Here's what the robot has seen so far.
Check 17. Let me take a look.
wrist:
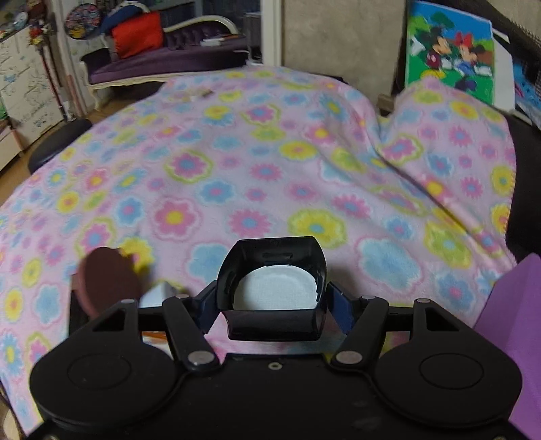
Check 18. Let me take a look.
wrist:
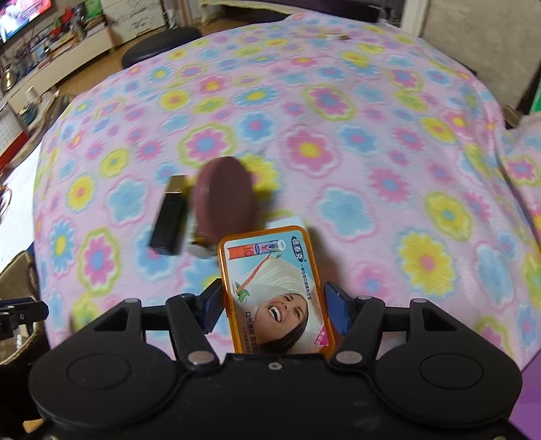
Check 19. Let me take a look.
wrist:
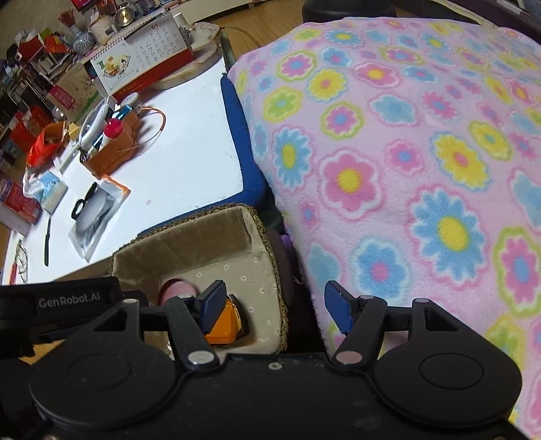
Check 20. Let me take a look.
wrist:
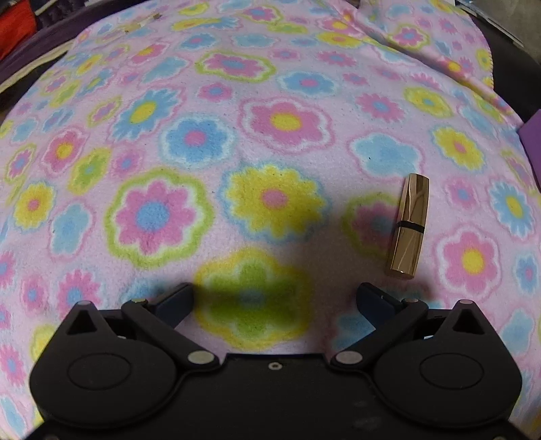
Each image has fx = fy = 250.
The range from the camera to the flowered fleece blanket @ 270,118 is 18.7 cm.
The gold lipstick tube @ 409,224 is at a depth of 14.5 cm.
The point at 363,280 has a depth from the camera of 14.3 cm.
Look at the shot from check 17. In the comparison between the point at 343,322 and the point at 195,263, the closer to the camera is the point at 343,322.
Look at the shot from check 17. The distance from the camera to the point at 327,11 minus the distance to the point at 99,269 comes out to 30.5 cm.
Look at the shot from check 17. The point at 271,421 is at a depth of 3.7 cm.
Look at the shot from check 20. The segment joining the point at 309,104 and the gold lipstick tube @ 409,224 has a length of 12.9 cm.
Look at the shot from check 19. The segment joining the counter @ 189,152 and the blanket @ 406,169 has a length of 35.5 cm.
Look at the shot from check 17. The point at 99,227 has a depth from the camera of 28.0 cm.
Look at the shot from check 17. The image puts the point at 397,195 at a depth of 30.9 cm.
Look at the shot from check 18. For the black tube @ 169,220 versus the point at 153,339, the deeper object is the black tube @ 169,220.
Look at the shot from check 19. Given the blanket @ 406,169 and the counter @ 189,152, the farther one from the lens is the counter.
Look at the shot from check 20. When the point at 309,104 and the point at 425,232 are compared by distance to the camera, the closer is the point at 425,232.
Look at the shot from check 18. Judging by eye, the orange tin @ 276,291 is 12.5 cm from the camera.
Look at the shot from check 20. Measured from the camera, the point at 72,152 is 18.4 cm away.
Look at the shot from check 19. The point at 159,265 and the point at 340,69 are 38.3 cm apart.
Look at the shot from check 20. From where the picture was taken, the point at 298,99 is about 20.0 cm away.
